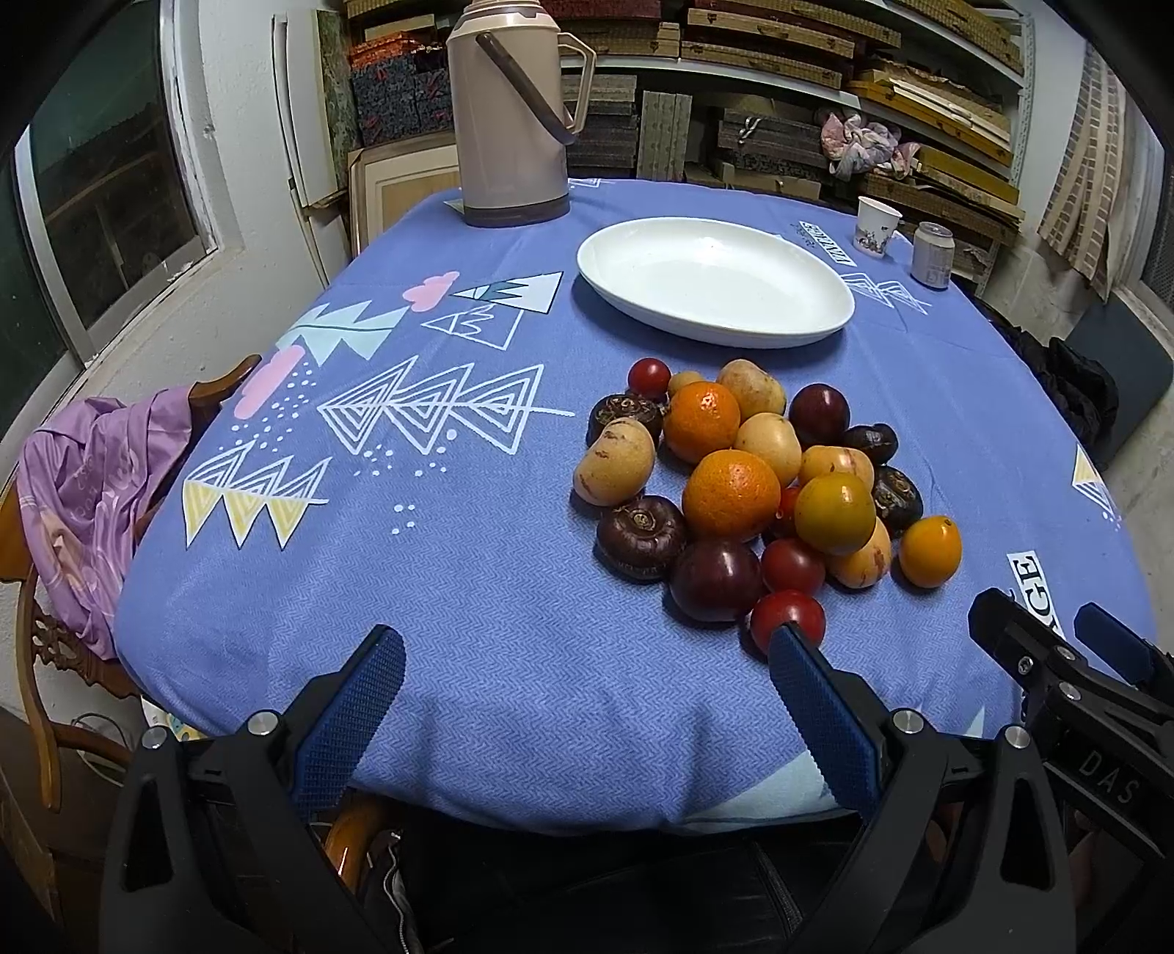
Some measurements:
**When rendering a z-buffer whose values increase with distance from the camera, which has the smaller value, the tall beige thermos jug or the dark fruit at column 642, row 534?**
the dark fruit

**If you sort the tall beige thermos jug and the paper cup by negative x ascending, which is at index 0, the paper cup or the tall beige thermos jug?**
the paper cup

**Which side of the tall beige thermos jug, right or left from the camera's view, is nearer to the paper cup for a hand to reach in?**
right

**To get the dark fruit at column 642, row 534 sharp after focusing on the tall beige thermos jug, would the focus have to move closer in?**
yes

